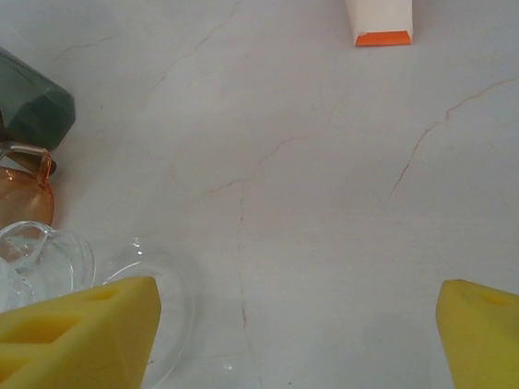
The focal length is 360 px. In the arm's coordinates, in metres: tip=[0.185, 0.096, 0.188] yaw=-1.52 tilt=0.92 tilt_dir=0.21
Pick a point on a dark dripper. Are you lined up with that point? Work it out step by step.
Dark dripper: pixel (32, 105)
Spot straight below the gripper: (349, 322)
Gap right in the image ≈ -0.288 m
Gap up in the image ≈ 0.190 m
Image right, in the arm's axes = (cos(yaw), sin(yaw)) = (cos(-1.52), sin(-1.52)) = (0.051, -0.999)
Image up, in the arm's axes = (-sin(yaw), cos(yaw)) = (0.999, 0.051)
Move = gap right · image right + gap up · image up = -0.288 · (0.051, -0.999) + 0.190 · (0.999, 0.051) = (0.175, 0.297) m
Target = tip + move = (0.185, 0.096) + (0.175, 0.297) = (0.360, 0.393) m
Distance to move = √(0.175² + 0.297²) = 0.345 m
Lined up (within 0.02 m)? 0.345 ≥ 0.02, so no
